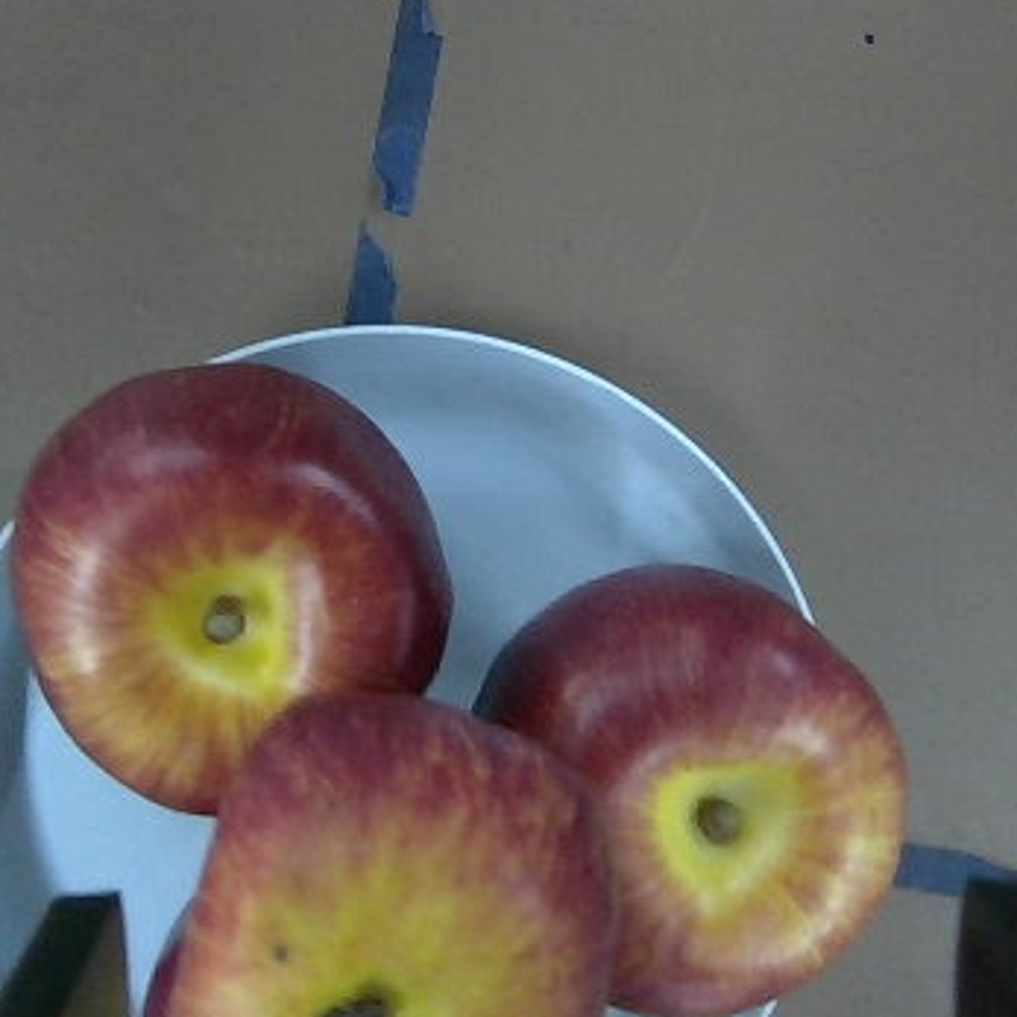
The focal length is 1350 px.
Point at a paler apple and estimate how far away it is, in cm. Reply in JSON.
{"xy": [385, 962], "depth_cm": 16.3}
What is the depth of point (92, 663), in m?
0.22
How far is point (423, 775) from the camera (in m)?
0.17
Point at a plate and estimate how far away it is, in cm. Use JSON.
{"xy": [561, 479], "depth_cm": 28.3}
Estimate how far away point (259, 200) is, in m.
0.28
